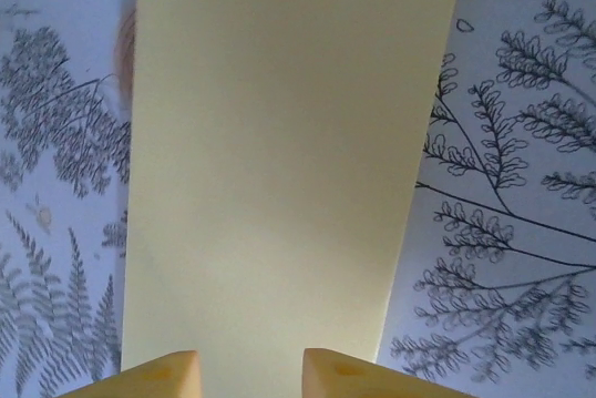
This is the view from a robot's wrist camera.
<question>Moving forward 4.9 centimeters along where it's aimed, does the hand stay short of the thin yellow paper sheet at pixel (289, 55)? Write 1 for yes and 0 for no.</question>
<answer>1</answer>
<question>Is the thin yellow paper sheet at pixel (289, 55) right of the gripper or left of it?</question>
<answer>Right.</answer>
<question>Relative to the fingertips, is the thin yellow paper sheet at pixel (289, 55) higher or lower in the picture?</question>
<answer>Higher.</answer>
